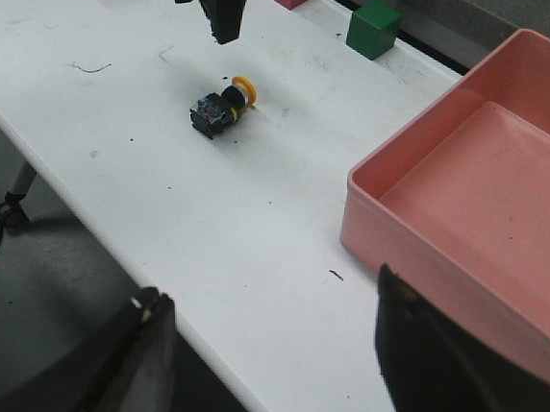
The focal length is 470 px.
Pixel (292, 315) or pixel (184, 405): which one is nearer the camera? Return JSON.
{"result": "pixel (292, 315)"}
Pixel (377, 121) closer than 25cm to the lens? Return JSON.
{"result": false}
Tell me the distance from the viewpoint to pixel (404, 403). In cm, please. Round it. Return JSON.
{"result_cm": 10}
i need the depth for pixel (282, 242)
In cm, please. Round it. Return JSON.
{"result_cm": 47}
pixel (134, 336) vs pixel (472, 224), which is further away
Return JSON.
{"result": "pixel (472, 224)"}
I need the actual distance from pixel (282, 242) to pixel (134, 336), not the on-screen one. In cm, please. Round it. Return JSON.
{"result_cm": 39}
